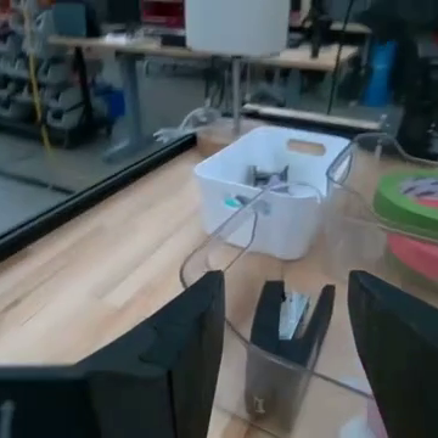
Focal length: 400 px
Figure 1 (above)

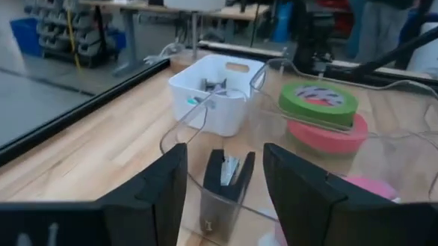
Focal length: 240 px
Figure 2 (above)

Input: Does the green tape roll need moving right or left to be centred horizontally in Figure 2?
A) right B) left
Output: B) left
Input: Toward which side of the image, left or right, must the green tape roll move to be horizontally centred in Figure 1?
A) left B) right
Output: A) left
